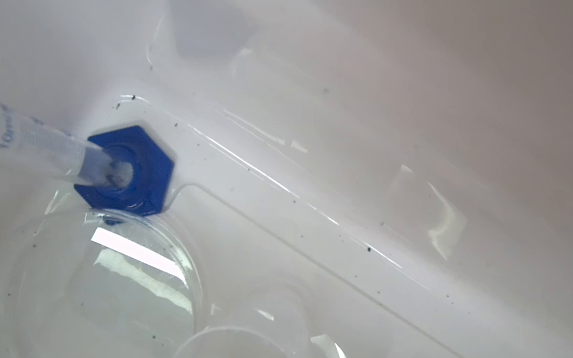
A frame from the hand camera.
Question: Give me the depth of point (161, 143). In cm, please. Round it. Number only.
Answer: 17

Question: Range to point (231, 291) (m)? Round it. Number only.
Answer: 0.17

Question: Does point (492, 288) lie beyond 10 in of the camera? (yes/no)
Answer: no

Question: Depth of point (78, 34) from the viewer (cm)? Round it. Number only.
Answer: 17

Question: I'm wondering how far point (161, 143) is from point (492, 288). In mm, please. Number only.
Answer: 180

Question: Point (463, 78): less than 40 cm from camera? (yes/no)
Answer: yes

